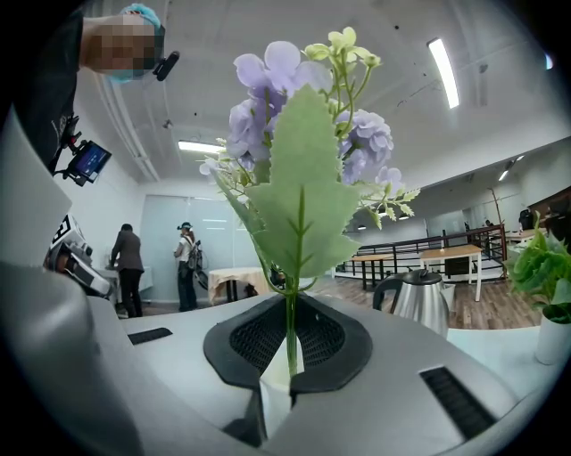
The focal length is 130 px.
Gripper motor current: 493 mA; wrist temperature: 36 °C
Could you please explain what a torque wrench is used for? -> A torque wrench is used to tighten bolts or nuts to a specific torque.
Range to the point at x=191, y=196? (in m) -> 2.90
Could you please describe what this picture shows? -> A wide-angle gripper camera view shows an artificial purple flower sprig with a large green leaf held upright in front, with people, tables and a metal kettle in a white room behind it.
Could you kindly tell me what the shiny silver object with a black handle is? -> It looks like a metal kettle.
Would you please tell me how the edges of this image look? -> The corners are dark and the view is curved, as with a fisheye lens.
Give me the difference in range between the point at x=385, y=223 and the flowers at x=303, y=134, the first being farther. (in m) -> 3.85
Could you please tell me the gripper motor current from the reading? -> 493 mA
